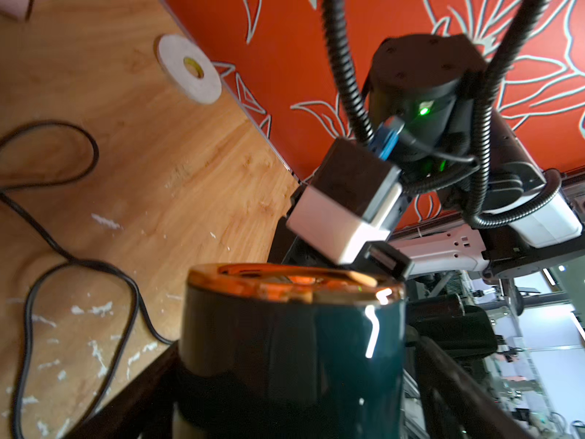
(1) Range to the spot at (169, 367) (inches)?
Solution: I'd say 3.2 in.
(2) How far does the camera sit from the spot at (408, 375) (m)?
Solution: Its depth is about 0.088 m.
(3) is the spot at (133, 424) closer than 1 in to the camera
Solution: no
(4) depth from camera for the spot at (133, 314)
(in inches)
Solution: The depth is 11.2 in.
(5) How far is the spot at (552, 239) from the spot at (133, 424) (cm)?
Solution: Straight line: 41.4 cm.
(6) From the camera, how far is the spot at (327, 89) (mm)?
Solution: It's roughly 581 mm from the lens.
